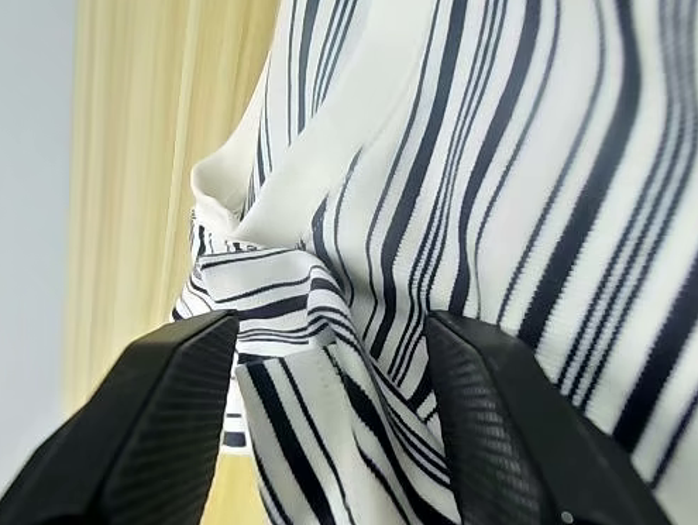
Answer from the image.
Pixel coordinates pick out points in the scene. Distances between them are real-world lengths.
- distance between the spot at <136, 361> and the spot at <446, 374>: 2.2 inches
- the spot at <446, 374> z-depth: 3.3 inches
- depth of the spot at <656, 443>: 2.6 inches
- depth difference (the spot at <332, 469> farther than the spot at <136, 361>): 0.9 inches
